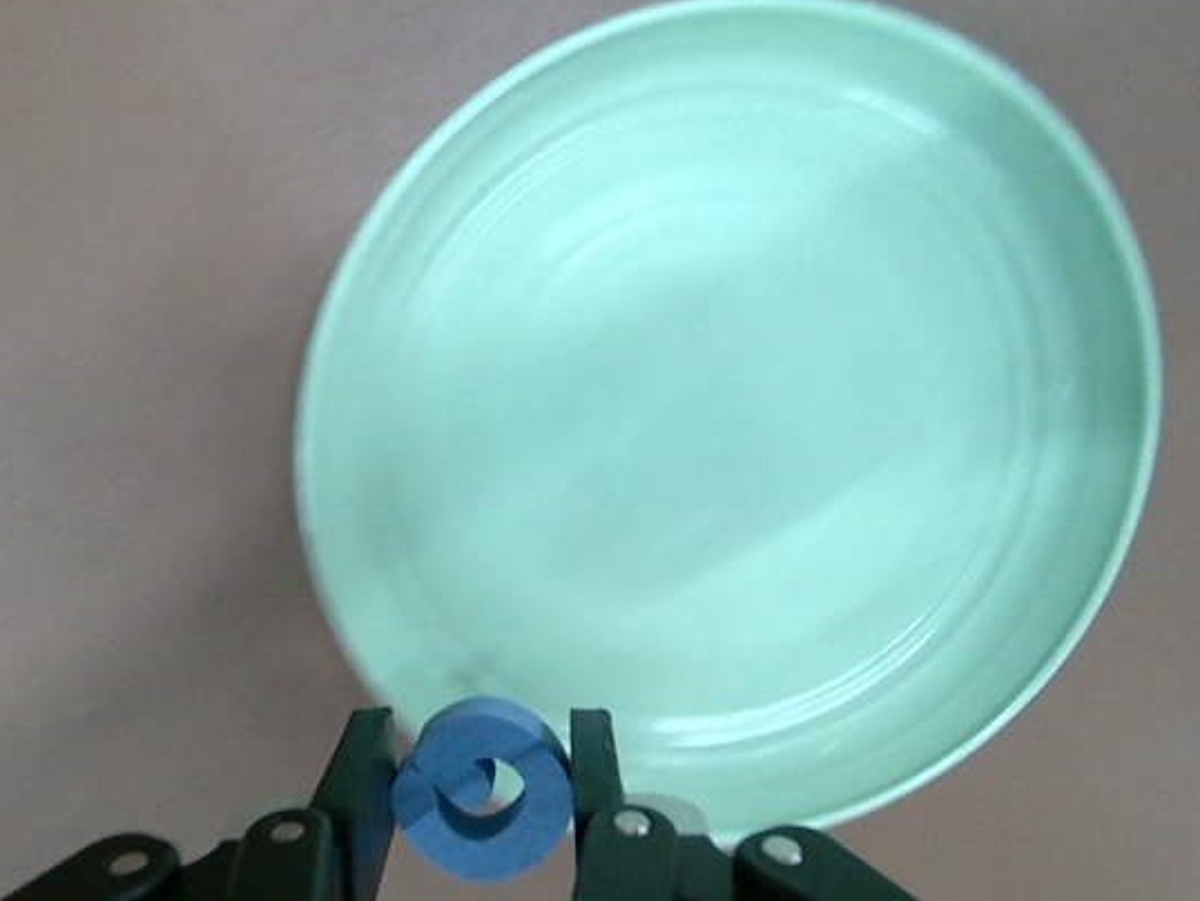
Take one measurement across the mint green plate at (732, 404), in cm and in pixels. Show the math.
True size ~ 19.3 cm
Edge pixels: (347, 254), (1127, 543)
Size in the image = sqrt((1127 - 347)**2 + (543 - 254)**2) = 832 px
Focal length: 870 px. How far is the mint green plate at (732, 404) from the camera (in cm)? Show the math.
Depth = focal length * true size / size in the image = 870 * 19.3 / 832 = 20.2 cm
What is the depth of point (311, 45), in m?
0.191
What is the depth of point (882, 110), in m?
0.193
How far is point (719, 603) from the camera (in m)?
0.226
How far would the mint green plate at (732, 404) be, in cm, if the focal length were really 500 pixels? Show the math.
Depth = focal length * true size / size in the image = 500 * 19.3 / 832 = 11.6 cm
